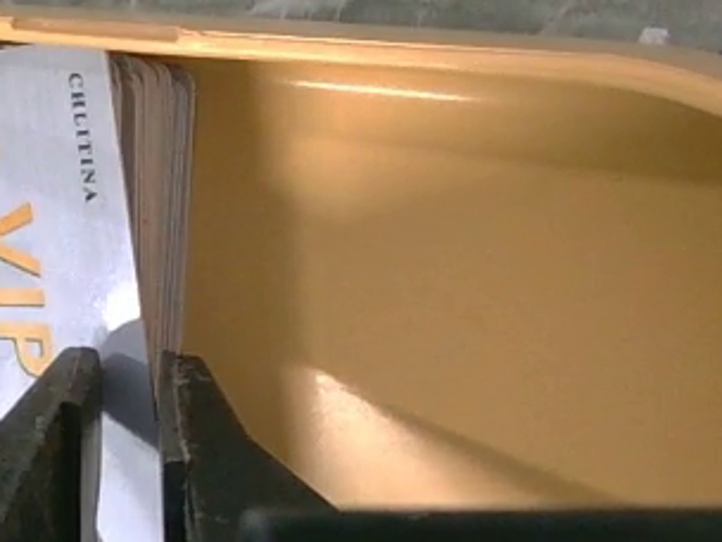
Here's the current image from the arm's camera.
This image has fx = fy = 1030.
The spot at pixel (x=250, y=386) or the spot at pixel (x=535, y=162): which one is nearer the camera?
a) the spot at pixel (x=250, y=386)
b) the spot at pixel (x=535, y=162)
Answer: b
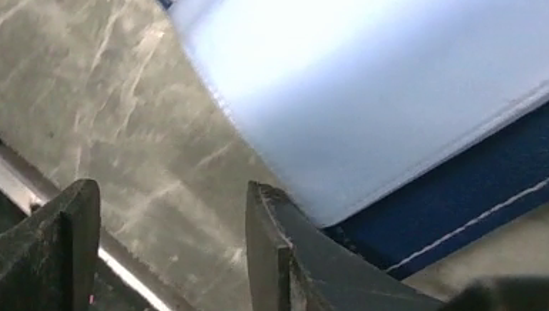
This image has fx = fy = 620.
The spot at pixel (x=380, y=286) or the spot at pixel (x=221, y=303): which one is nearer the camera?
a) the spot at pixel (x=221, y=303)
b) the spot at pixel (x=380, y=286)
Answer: b
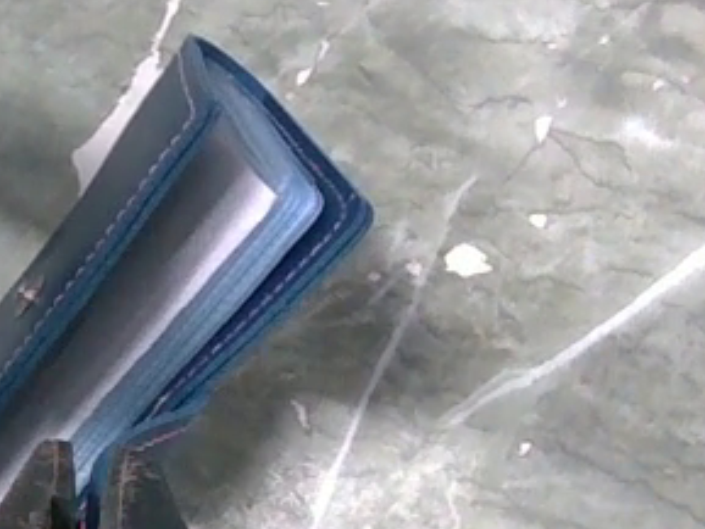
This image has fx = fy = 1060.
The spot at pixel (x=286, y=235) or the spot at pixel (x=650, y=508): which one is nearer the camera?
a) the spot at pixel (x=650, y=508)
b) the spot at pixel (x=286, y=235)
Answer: b
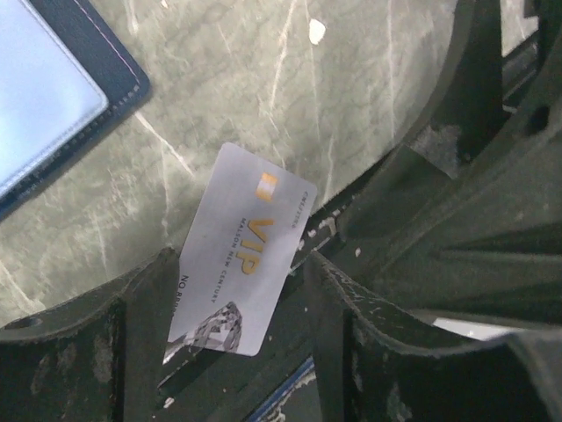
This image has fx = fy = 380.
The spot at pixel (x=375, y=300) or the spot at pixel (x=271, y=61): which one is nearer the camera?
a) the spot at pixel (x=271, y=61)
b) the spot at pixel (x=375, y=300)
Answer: b
